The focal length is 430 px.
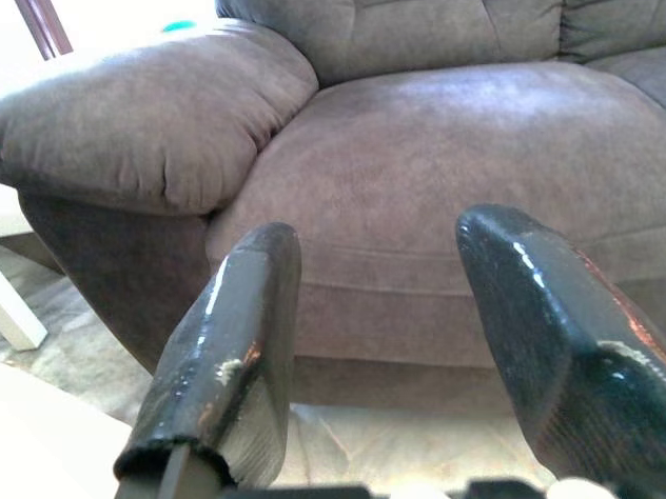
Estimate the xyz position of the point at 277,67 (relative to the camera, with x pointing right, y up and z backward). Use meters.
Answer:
(-0.087, 0.287, -0.667)

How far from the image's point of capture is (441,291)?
413 millimetres

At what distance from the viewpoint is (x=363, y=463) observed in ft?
2.094

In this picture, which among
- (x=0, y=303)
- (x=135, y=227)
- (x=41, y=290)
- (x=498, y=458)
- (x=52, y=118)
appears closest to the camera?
(x=52, y=118)

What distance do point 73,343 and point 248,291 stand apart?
3.429 feet

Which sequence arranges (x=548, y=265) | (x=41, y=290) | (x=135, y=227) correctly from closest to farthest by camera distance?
1. (x=548, y=265)
2. (x=135, y=227)
3. (x=41, y=290)

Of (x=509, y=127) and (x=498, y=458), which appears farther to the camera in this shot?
(x=498, y=458)

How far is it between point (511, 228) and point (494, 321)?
20 mm

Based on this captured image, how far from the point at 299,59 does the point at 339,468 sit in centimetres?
68.4

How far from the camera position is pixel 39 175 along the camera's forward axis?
388mm

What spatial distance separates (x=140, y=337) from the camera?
58.2cm

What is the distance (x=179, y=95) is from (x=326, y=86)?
0.431m

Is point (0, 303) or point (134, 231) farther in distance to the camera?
point (0, 303)

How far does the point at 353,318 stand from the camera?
1.467 feet

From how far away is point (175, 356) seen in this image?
0.202ft

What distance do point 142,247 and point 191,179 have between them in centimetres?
11.3

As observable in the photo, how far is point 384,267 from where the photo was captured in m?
0.414

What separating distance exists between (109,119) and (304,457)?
0.544 metres

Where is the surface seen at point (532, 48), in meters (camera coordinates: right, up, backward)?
(0.353, 0.355, -0.745)

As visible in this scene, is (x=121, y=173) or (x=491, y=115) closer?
(x=121, y=173)

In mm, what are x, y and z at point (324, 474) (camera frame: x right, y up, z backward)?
(-13, -333, -634)

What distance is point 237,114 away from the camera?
479mm

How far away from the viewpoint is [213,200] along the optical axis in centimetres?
42.0
